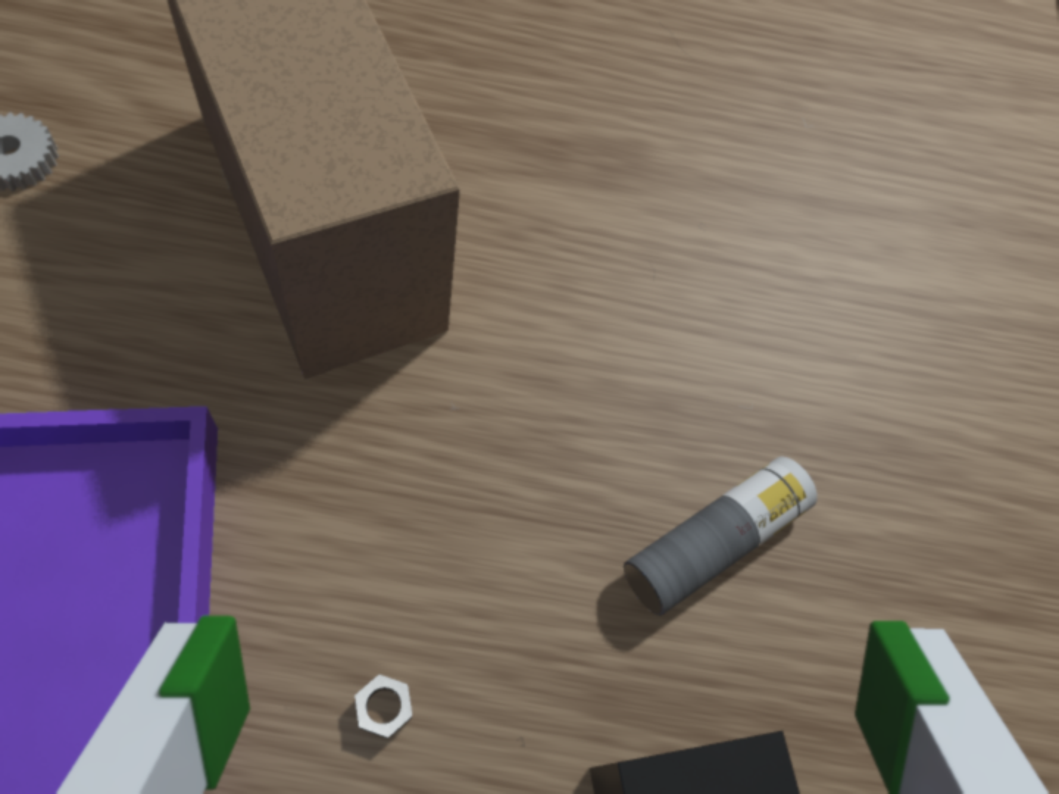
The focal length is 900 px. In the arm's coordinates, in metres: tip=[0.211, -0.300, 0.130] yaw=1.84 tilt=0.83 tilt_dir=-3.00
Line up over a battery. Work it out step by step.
Battery: pixel (719, 534)
Going straight down, the gripper lands at: (477, 735)
Offset right in the image ≈ 0.076 m
Offset up in the image ≈ 0.063 m
Image right, in the arm's axes = (cos(yaw), sin(yaw)) = (cos(1.84), sin(1.84)) = (-0.266, 0.964)
Image up, in the arm's axes = (-sin(yaw), cos(yaw)) = (-0.964, -0.266)
Move = offset right * image right + offset up * image up = 0.076 * (-0.266, 0.964) + 0.063 * (-0.964, -0.266) = (-0.081, 0.057) m
Target = tip + move = (0.211, -0.300) + (-0.081, 0.057) = (0.130, -0.243) m
Distance to move = sqrt((-0.081)^2 + 0.057^2) = 0.099 m
Lined up to begin with (within 0.02 m)? 0.099 >= 0.02, so no
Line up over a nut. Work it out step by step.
Nut: pixel (374, 688)
Going straight down, the gripper lands at: (477, 735)
Offset right in the image ≈ -0.033 m
Offset up in the image ≈ 0.013 m
Image right, in the arm's axes = (cos(yaw), sin(yaw)) = (cos(1.84), sin(1.84)) = (-0.266, 0.964)
Image up, in the arm's axes = (-sin(yaw), cos(yaw)) = (-0.964, -0.266)
Move = offset right * image right + offset up * image up = -0.033 * (-0.266, 0.964) + 0.013 * (-0.964, -0.266) = (-0.004, -0.035) m
Target = tip + move = (0.211, -0.300) + (-0.004, -0.035) = (0.207, -0.335) m
Distance to move = sqrt((-0.004)^2 + (-0.035)^2) = 0.035 m
Lined up to begin with (within 0.02 m)? 0.035 >= 0.02, so no
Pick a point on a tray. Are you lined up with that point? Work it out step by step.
Tray: pixel (93, 568)
Going straight down, the gripper lands at: (477, 735)
Offset right in the image ≈ -0.124 m
Offset up in the image ≈ 0.048 m
Image right, in the arm's axes = (cos(yaw), sin(yaw)) = (cos(1.84), sin(1.84)) = (-0.266, 0.964)
Image up, in the arm's axes = (-sin(yaw), cos(yaw)) = (-0.964, -0.266)
Move = offset right * image right + offset up * image up = -0.124 * (-0.266, 0.964) + 0.048 * (-0.964, -0.266) = (-0.013, -0.132) m
Target = tip + move = (0.211, -0.300) + (-0.013, -0.132) = (0.198, -0.432) m
Distance to move = sqrt((-0.013)^2 + (-0.132)^2) = 0.133 m
Lined up (within 0.02 m)? 0.133 >= 0.02, so no
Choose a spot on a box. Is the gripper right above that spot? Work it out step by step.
Box: pixel (327, 171)
Going straight down, the gripper lands at: (477, 735)
Offset right in the image ≈ -0.053 m
Offset up in the image ≈ 0.145 m
Image right, in the arm's axes = (cos(yaw), sin(yaw)) = (cos(1.84), sin(1.84)) = (-0.266, 0.964)
Image up, in the arm's axes = (-sin(yaw), cos(yaw)) = (-0.964, -0.266)
Move = offset right * image right + offset up * image up = -0.053 * (-0.266, 0.964) + 0.145 * (-0.964, -0.266) = (-0.126, -0.090) m
Target = tip + move = (0.211, -0.300) + (-0.126, -0.090) = (0.085, -0.390) m
Distance to move = sqrt((-0.126)^2 + (-0.090)^2) = 0.155 m
Lined up (within 0.02 m)? 0.155 >= 0.02, so no
